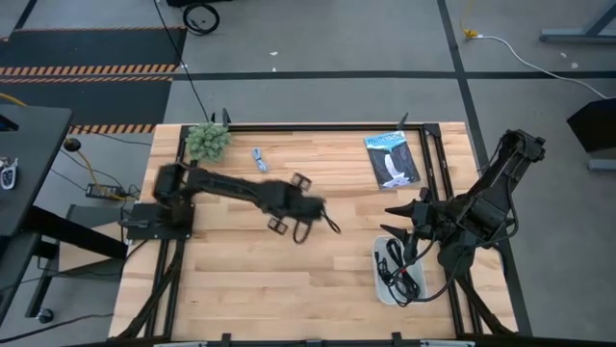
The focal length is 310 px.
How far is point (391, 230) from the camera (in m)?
0.728
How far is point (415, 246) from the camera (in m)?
0.676
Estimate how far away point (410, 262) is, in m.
0.673
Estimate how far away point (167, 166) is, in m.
0.714
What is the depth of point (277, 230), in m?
0.888
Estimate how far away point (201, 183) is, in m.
0.664
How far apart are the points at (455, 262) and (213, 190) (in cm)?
52.0
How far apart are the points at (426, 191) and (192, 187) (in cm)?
53.2
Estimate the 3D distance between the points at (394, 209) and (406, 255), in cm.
12.6
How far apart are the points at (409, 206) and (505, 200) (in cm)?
19.5
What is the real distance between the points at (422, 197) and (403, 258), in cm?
15.3
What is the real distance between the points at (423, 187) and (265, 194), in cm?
37.7
